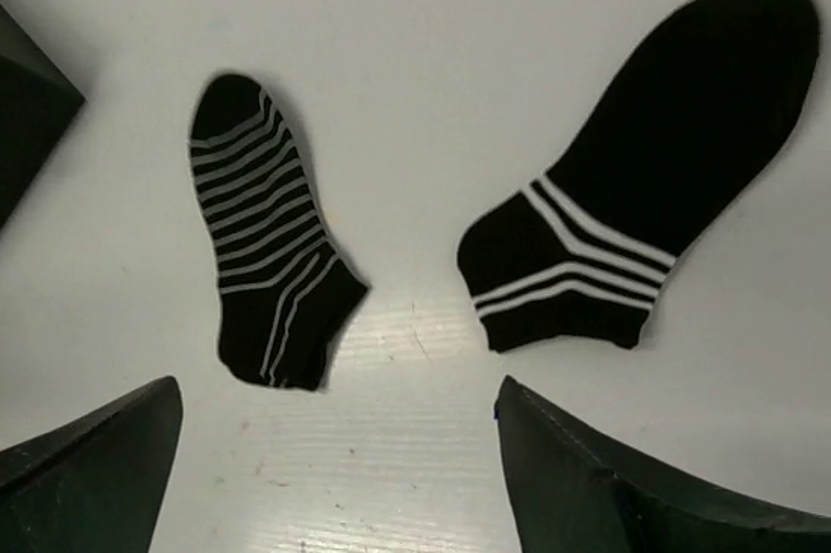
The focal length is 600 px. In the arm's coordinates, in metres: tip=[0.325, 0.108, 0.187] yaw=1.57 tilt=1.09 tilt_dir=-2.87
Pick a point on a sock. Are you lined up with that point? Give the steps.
Sock: pixel (576, 256)
Spot straight below the gripper: (505, 402)
Gap right in the image: about 0.039 m
Gap up in the image: about 0.069 m
Image right, in the arm's axes = (cos(yaw), sin(yaw)) = (cos(1.57), sin(1.57)) = (0.001, 1.000)
Image up, in the arm's axes = (-sin(yaw), cos(yaw)) = (-1.000, 0.001)
Move = gap right * image right + gap up * image up = 0.039 * (0.001, 1.000) + 0.069 * (-1.000, 0.001) = (-0.069, 0.039) m
New position = tip + move = (0.325, 0.108) + (-0.069, 0.039) = (0.256, 0.147) m
Length of the move = sqrt((-0.069)^2 + 0.039^2) = 0.079 m
Lined up (within 0.02 m)? 0.079 >= 0.02, so no
